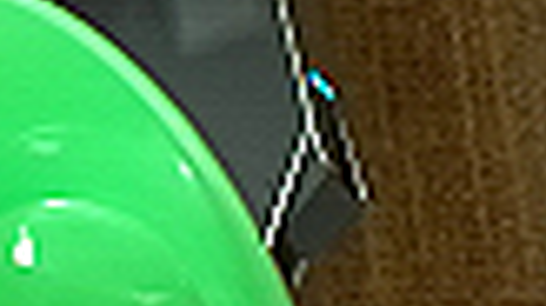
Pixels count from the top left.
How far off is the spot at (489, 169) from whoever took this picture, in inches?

29.6 inches from the camera.

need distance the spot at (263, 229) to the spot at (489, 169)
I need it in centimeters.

Straight line: 37.1 centimeters.

